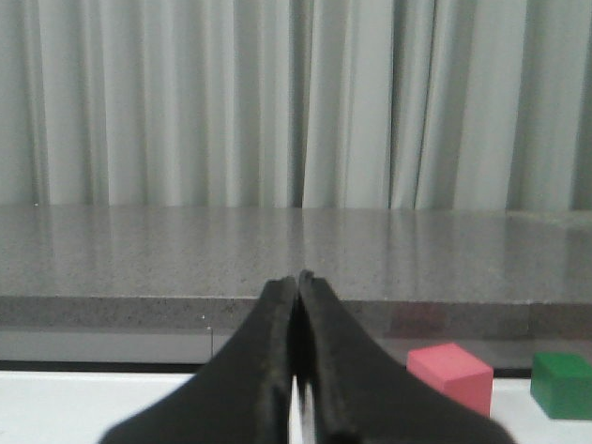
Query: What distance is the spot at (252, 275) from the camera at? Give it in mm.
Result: Roughly 629 mm from the viewpoint.
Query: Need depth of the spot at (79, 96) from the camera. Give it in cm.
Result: Estimated at 114.7 cm.
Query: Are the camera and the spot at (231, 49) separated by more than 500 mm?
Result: Yes
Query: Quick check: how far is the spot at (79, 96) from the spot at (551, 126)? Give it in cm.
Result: Close to 118.9 cm.
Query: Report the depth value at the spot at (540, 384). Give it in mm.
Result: Maybe 510 mm.
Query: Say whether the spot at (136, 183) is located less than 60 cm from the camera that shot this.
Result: No
